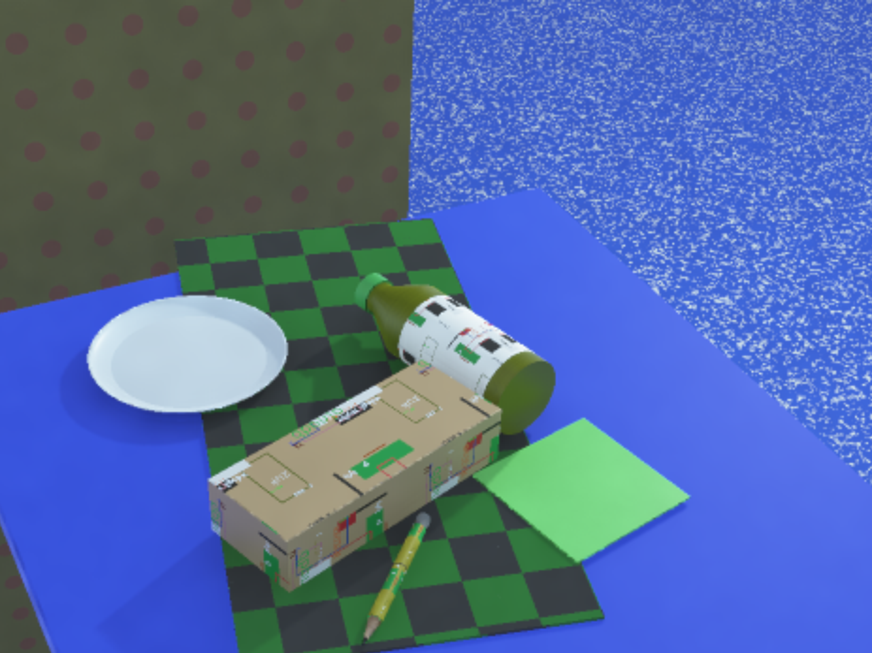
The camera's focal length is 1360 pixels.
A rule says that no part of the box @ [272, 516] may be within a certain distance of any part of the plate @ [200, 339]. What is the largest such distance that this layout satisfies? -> Around 3 inches
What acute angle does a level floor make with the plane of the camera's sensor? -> Around 55 degrees
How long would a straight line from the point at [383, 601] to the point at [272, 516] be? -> Around 3 inches
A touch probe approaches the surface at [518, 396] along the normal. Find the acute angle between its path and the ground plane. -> Around 0 degrees
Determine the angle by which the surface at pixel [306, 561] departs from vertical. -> Around 0 degrees
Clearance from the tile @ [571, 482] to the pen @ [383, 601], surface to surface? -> Around 2 inches
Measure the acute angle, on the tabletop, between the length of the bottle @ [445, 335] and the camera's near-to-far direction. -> Around 43 degrees
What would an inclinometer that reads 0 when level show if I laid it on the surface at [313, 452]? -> Around 0 degrees
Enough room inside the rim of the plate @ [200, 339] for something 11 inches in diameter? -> No
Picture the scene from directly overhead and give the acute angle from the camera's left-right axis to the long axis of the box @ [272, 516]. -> Around 45 degrees
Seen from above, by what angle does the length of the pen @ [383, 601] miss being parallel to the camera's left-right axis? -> Around 72 degrees
